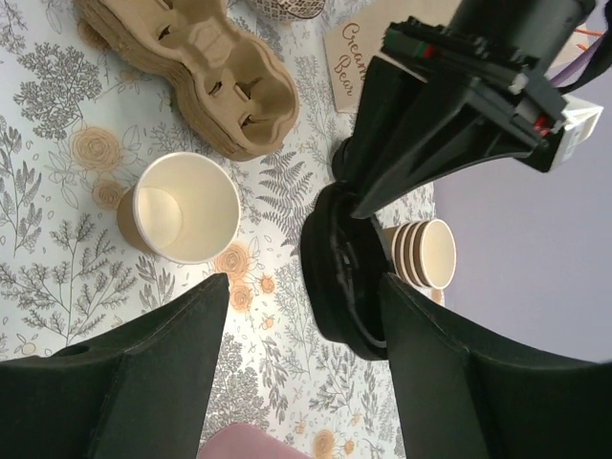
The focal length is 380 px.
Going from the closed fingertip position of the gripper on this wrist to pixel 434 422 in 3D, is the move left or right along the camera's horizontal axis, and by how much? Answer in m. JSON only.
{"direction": "right", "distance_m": 0.031}

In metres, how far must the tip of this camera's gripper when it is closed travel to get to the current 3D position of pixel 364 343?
0.039

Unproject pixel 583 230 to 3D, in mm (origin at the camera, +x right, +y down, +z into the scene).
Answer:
(433, -4, 579)

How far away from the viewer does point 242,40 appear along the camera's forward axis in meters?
0.355

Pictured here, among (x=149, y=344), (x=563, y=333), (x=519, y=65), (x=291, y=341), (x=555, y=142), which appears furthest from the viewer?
(x=563, y=333)

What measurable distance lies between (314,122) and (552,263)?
454 millimetres

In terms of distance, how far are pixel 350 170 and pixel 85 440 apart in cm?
16.8

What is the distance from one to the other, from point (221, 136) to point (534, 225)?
550 mm

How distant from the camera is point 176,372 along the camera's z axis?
0.304 feet

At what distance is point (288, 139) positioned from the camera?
1.596 ft

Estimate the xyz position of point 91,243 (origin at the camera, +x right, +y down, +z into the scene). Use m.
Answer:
(-0.188, 0.008, 0.325)

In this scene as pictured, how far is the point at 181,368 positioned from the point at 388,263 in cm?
15.0

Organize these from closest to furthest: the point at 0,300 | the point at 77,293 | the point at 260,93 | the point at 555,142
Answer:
the point at 555,142 → the point at 0,300 → the point at 77,293 → the point at 260,93

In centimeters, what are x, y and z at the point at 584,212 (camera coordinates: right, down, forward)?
(43.2, -3.3, 57.6)

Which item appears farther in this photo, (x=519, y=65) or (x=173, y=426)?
(x=519, y=65)

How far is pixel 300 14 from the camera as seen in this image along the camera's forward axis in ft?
1.447

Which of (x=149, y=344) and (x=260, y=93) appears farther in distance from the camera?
(x=260, y=93)

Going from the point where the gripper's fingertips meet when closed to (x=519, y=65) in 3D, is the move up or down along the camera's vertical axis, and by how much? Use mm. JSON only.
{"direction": "up", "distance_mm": 87}

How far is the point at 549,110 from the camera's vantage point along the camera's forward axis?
0.637 ft

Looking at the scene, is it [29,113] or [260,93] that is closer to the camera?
[29,113]

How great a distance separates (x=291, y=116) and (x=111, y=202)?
0.631 ft

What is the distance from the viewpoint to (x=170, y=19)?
1.139ft

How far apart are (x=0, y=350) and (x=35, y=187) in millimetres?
127

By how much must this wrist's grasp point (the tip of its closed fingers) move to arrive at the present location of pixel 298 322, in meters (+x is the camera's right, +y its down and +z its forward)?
(-0.008, 0.094, 0.330)

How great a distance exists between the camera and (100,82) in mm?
338

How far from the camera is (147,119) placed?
1.196ft

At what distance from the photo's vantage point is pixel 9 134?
291 mm
